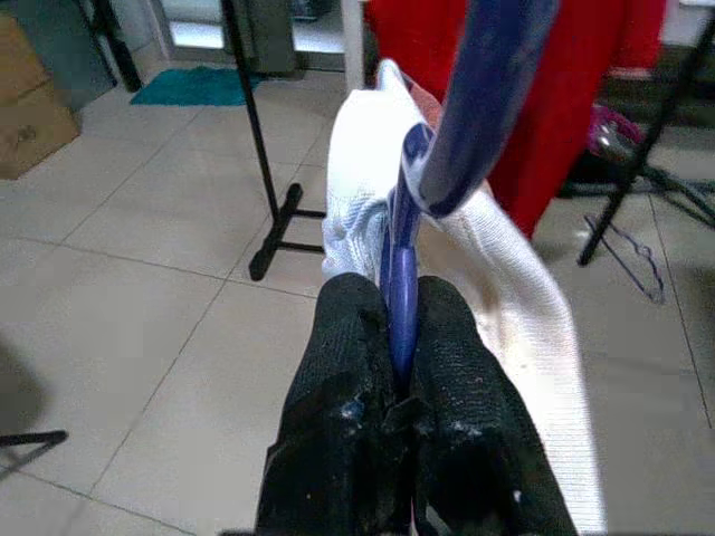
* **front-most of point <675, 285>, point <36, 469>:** point <36, 469>
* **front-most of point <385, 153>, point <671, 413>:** point <385, 153>
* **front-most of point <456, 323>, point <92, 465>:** point <456, 323>
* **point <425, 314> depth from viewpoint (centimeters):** 7.7
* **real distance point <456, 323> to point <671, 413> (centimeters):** 103.9
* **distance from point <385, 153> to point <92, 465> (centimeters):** 99.3
